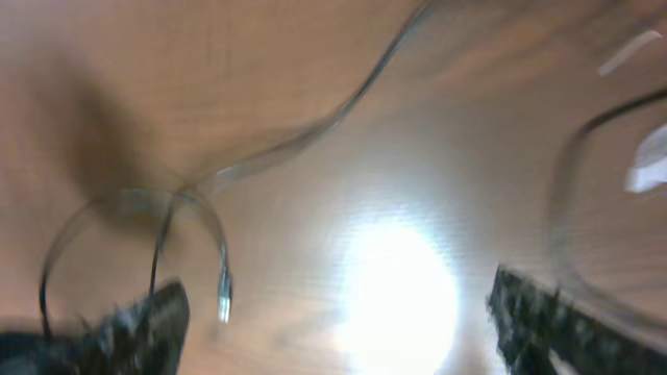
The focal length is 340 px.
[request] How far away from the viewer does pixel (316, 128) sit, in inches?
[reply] 11.3 inches
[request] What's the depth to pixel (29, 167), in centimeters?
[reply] 45.0 centimeters
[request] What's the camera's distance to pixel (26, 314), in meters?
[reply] 0.560 meters
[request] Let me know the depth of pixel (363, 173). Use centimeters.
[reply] 28.3 centimeters
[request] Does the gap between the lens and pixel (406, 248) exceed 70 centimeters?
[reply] No
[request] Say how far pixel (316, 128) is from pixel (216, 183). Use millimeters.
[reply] 126 millimeters
